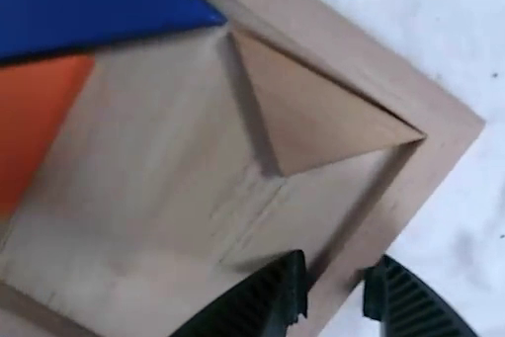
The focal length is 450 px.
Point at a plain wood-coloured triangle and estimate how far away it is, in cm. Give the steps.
Pixel: (316, 115)
Endpoints: (279, 169), (329, 80)
Size in the image = √((329 − 279)² + (169 − 80)²) = 102 px
True size ≈ 2.4 cm
Distance from the camera = focal length × true size / size in the image = 450 × 2.4 / 102 = 10.6 cm
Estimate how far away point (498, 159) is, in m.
0.11
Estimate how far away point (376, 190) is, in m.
0.11
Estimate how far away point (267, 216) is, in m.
0.12
